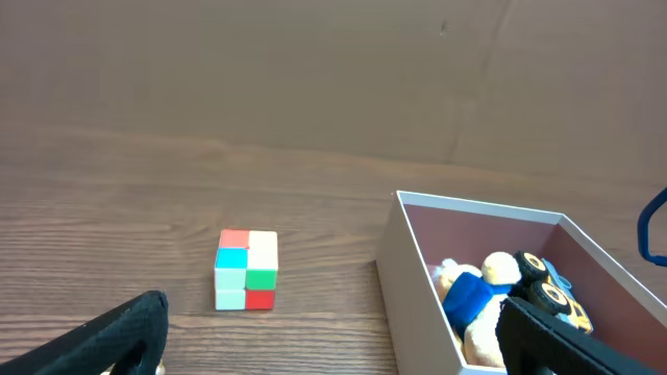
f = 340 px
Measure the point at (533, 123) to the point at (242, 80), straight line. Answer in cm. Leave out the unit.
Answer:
55.6
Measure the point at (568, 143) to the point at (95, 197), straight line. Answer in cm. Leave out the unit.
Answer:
83.6
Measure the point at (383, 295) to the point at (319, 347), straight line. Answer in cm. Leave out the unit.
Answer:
9.1
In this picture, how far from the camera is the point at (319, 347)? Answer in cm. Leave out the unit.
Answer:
27.6
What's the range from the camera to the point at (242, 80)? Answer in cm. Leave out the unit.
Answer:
54.3
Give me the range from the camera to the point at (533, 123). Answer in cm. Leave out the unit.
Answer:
66.5
